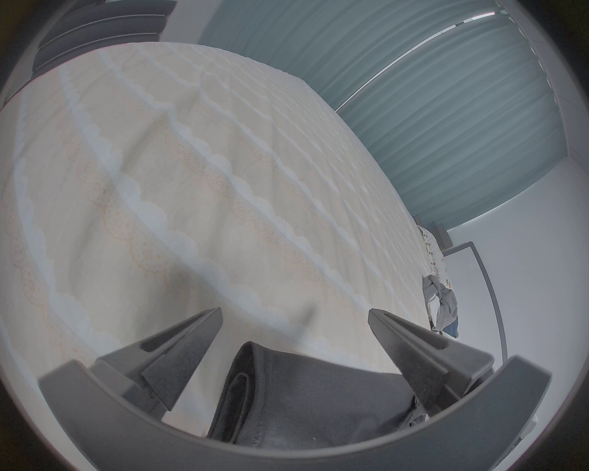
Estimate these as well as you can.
<question>Of the surface at (191,107) and the surface at (419,115), which one is farther from the camera?</question>
<answer>the surface at (419,115)</answer>
<question>For this image, is the surface at (399,171) less than 920 millimetres away from the camera? Reply YES or NO.</question>
<answer>NO</answer>
<question>Find the difference in distance from the camera, the surface at (344,135) versus the surface at (271,90). In millimetres, please. A rough figure will do. Write numbers in words.</question>
<answer>two hundred seventy-six millimetres</answer>
